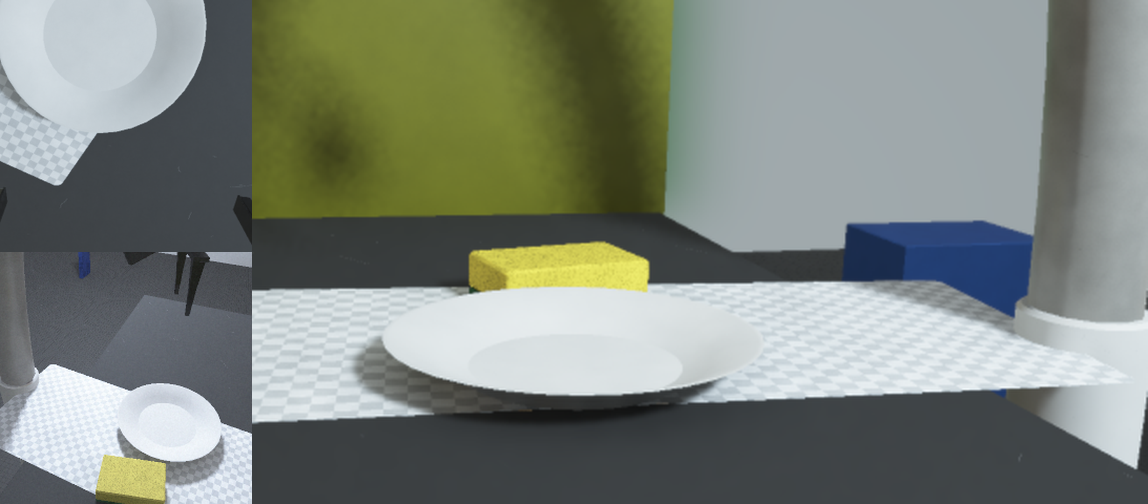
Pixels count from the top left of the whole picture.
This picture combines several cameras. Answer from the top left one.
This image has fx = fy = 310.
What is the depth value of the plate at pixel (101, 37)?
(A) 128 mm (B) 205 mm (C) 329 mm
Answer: C
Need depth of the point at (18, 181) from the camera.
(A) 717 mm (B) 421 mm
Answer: B
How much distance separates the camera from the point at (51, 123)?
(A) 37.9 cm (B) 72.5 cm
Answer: A
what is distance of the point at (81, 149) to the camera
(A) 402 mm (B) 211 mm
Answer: A
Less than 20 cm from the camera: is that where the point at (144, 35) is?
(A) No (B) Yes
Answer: A
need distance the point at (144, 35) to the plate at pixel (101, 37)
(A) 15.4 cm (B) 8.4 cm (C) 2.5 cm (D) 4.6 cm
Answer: D
